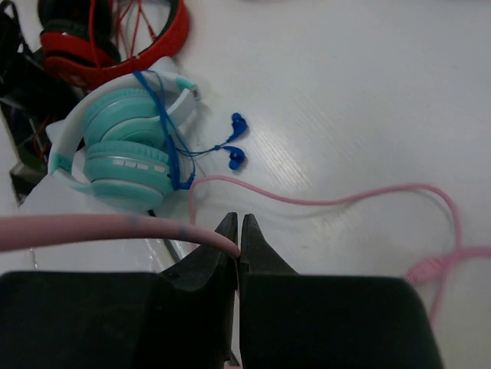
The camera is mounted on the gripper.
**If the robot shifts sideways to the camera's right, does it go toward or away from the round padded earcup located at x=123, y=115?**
Away from.

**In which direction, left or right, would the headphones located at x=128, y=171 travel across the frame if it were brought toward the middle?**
Right.

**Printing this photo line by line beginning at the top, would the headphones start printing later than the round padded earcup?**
Yes.

